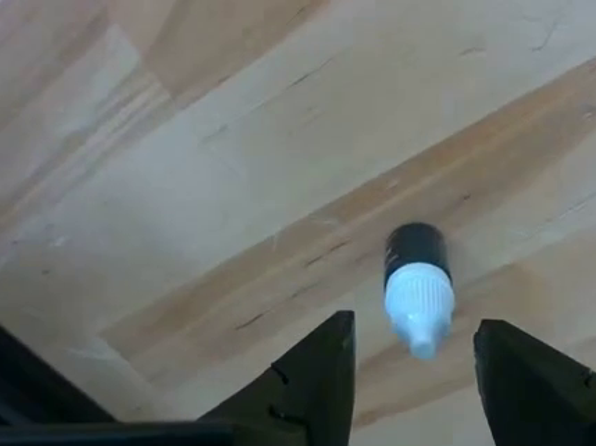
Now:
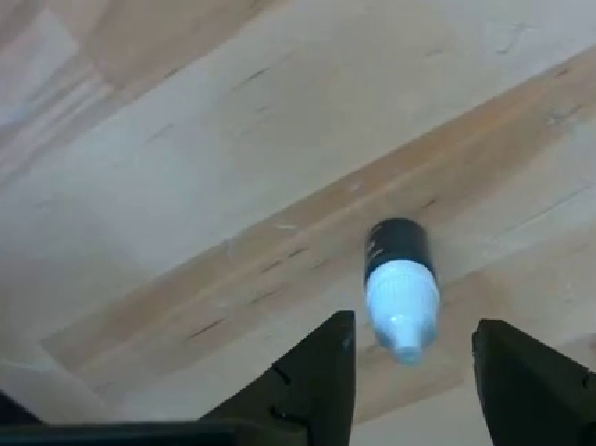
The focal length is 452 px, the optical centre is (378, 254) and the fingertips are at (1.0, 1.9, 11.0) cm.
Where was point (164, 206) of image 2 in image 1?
[215, 204]
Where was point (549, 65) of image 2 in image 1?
[584, 60]
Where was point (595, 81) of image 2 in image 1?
out of view
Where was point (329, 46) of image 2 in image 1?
[371, 48]
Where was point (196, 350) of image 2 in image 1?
[242, 341]
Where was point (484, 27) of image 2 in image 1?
[518, 24]
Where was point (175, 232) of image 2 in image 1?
[225, 229]
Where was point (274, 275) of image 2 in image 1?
[316, 269]
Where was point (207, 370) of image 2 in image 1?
[252, 360]
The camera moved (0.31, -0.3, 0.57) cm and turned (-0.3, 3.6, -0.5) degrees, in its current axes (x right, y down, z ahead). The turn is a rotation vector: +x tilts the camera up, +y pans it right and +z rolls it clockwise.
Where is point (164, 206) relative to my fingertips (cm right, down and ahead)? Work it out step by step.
In image 1: (215, 204)
Lens distortion: small, but the point shifts too little to triangulate reliably
Depth: about 12.8 cm
Right of the camera = (x - centre x) * depth / focal length = (164 - 378) * 12.8 / 452 = -6.1 cm
Down from the camera = (y - centre y) * depth / focal length = (206 - 254) * 12.8 / 452 = -1.4 cm
From the fingertips = (right, down, depth) - fingertips = (-6.1, -1.4, 12.8) - (1.0, 1.9, 11.0) = (-7.1, -3.3, 1.8) cm
Is that point where the fingertips would close? no
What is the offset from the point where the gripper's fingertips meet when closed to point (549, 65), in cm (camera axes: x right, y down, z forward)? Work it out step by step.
In image 1: (584, 60)
Lens distortion: small
Corrected for the turn = (584, 60) rotated by (0.3, -3.6, 0.5) degrees = (553, 64)
Shift in x = 553 - 549 = 4 px, too small to triangulate
Depth: about 11.1 cm
Right of the camera = (x - centre x) * depth / focal length = (549 - 378) * 11.1 / 452 = 4.2 cm
Down from the camera = (y - centre y) * depth / focal length = (65 - 254) * 11.1 / 452 = -4.6 cm
From the fingertips = (right, down, depth) - fingertips = (4.2, -4.6, 11.1) - (1.0, 1.9, 11.0) = (3.2, -6.5, 0.1) cm
Is that point where the fingertips would close? no
